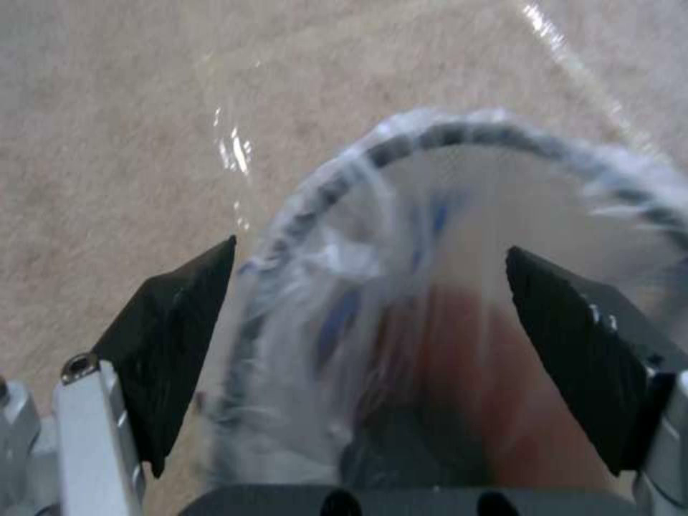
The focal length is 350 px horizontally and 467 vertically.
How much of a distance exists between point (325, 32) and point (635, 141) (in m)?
0.54

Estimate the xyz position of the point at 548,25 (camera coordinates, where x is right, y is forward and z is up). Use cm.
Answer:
(40.2, 68.5, 34.2)

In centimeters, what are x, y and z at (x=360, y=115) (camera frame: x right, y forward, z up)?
(2.4, 55.1, 16.7)

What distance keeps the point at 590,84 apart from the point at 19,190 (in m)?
0.90

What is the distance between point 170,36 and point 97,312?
0.39 meters

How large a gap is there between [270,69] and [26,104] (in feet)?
1.18

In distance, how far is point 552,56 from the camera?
0.65 meters

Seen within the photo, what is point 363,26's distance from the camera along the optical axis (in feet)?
2.11

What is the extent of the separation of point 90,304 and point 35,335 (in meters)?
0.06

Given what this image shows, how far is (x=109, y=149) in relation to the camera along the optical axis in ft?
1.61

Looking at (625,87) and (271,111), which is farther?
(625,87)

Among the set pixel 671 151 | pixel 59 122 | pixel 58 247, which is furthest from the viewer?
pixel 671 151

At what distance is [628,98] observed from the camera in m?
0.61

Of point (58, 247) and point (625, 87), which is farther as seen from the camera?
point (625, 87)

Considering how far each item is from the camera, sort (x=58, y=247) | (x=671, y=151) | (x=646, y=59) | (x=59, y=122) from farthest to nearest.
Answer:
(x=646, y=59)
(x=671, y=151)
(x=59, y=122)
(x=58, y=247)

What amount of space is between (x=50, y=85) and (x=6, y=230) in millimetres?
205

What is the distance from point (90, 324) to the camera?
383mm

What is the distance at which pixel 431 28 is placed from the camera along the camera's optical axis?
65.5 centimetres

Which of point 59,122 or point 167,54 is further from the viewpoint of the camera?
point 167,54

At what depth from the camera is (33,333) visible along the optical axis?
37.6cm

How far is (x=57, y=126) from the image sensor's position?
501mm

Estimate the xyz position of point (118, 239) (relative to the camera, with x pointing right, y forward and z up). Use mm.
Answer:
(-281, 430, 15)

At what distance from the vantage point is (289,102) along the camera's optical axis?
55.1cm
